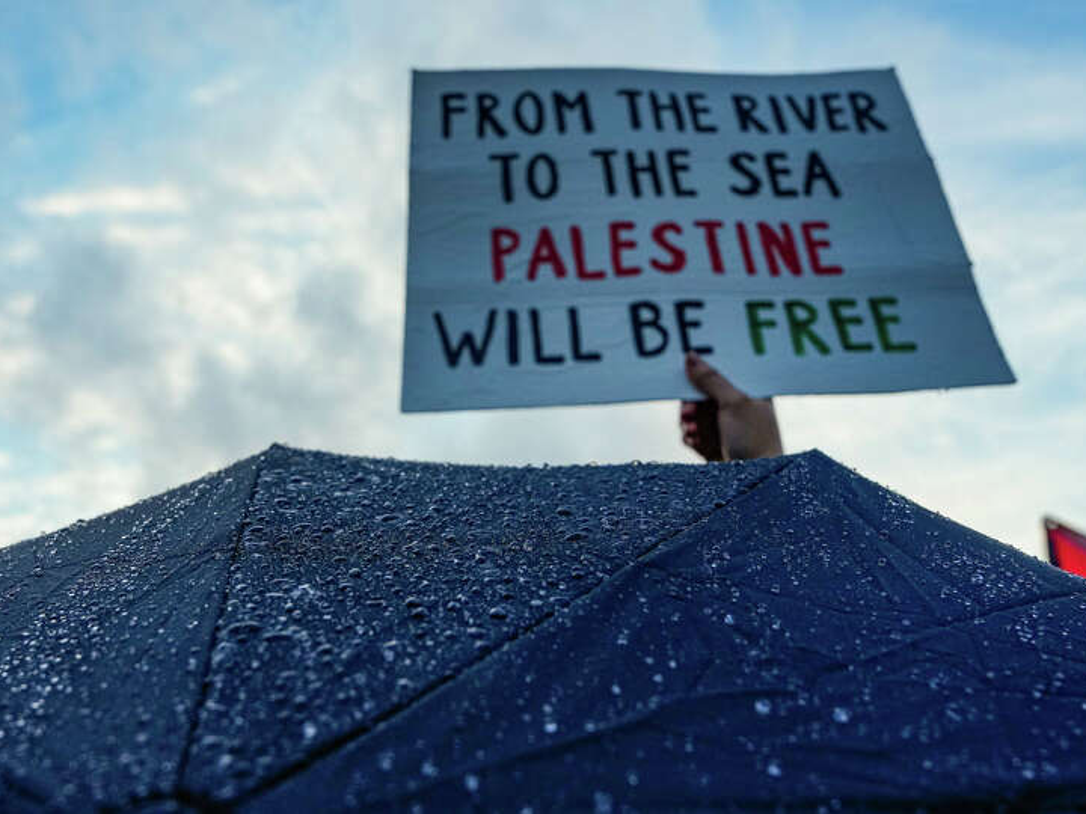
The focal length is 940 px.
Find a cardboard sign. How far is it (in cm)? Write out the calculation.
Position in the image: (679, 241)
Edges: (408, 228), (969, 260)
Span in pixels = sqrt((969 - 408)**2 + (260 - 228)**2) = 562 px
Physical span ~ 55.0 cm
Distance = focal length * physical span / span in pixels = 940 * 55.0 / 562 = 92.0 cm
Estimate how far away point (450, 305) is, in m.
0.871
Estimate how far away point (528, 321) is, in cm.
86.2
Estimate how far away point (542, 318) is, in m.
0.863
